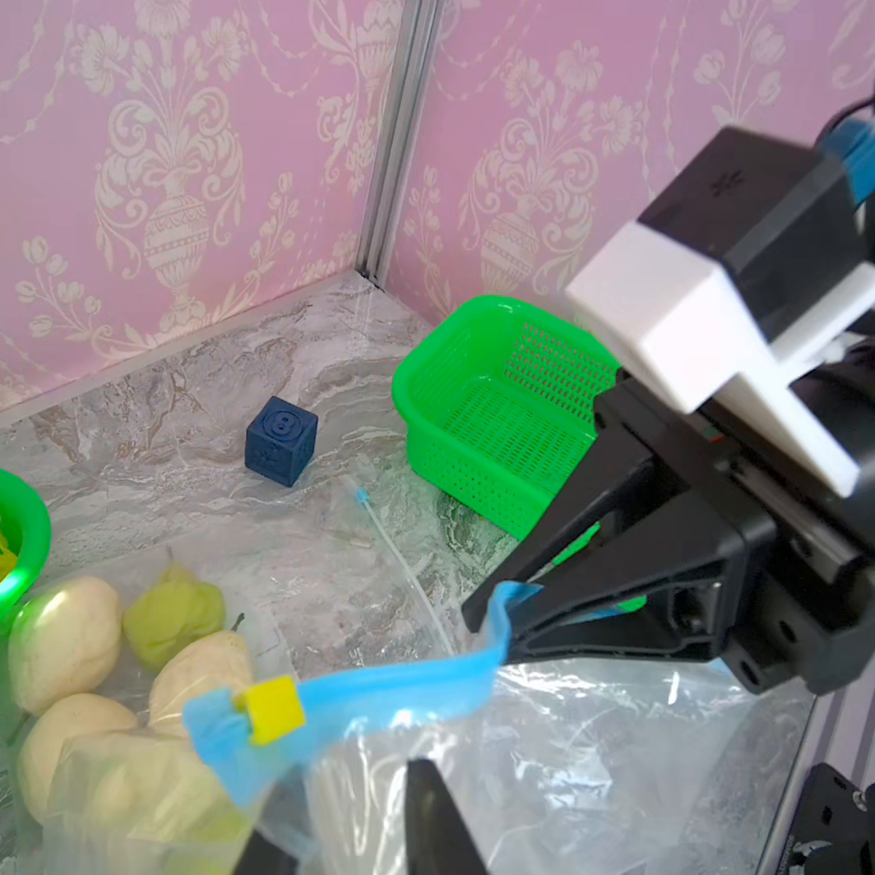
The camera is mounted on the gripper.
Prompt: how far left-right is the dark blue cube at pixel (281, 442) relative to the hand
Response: To be in line with the dark blue cube at pixel (281, 442), the fingertips should slide 7.4 cm left.

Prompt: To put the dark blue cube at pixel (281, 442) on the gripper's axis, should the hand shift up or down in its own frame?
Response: In the end effector's frame, pointing straight at the dark blue cube at pixel (281, 442) requires the gripper to move down.

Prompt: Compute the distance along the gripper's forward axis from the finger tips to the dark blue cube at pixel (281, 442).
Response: Along where the gripper points, the separation between its tips and the dark blue cube at pixel (281, 442) is 42.2 cm.

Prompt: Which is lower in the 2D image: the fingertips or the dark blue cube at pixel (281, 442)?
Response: In the 2D image, the fingertips appear lower than the dark blue cube at pixel (281, 442).

